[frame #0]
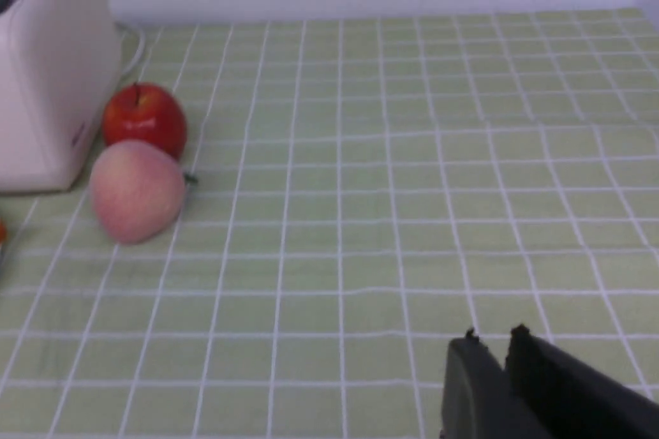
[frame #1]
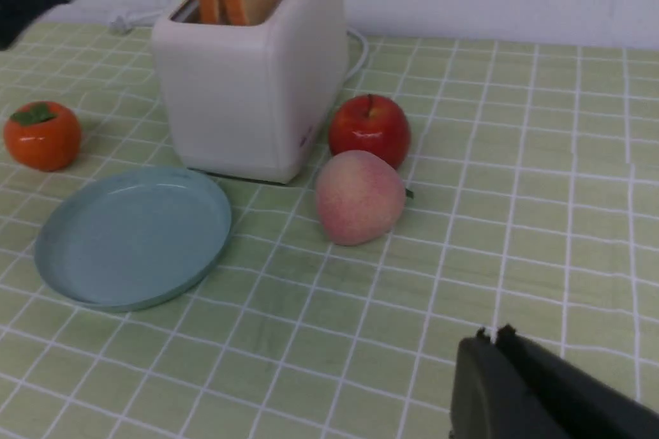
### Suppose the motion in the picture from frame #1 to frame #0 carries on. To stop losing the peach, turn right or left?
left

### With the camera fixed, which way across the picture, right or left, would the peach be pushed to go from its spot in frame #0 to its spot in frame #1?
right

